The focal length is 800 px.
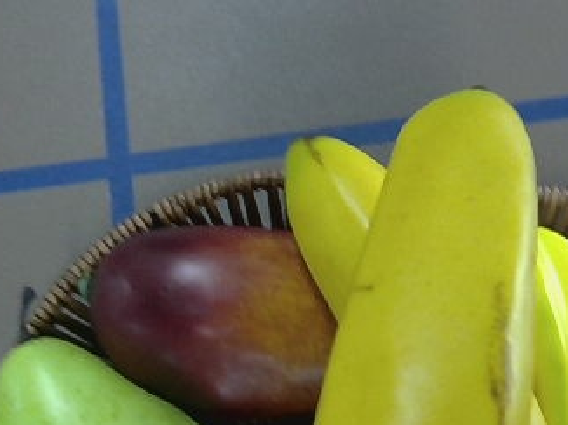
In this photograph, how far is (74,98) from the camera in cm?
37.2

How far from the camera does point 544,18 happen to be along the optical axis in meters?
0.370

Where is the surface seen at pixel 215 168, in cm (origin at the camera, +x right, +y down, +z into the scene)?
(-3.0, -1.9, 35.7)

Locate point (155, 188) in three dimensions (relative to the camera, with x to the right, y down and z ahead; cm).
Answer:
(-5.6, -1.0, 35.5)

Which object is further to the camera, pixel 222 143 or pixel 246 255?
pixel 222 143

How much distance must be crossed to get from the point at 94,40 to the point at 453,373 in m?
0.293

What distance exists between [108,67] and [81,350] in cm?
15.4

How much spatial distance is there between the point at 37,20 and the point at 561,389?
0.288 m

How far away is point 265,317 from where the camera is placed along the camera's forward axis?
252 millimetres

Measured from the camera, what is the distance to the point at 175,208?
0.297 m

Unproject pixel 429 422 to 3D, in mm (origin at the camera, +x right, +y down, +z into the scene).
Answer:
(24, 35, 130)

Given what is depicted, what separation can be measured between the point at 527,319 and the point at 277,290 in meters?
0.122

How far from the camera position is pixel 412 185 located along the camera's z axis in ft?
0.549

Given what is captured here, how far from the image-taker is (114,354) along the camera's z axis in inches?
10.51

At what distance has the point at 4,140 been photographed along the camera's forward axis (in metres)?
0.368

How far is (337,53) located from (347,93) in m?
0.020

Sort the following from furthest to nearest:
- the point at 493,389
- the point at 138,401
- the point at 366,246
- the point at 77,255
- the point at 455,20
1. the point at 455,20
2. the point at 77,255
3. the point at 138,401
4. the point at 366,246
5. the point at 493,389

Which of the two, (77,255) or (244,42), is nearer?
(77,255)

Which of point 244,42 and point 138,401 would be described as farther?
point 244,42

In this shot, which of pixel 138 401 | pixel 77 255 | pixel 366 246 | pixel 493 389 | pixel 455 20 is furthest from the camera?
pixel 455 20

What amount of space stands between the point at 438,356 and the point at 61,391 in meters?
0.153

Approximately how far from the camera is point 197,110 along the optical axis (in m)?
0.366

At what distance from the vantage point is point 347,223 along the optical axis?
0.715 feet
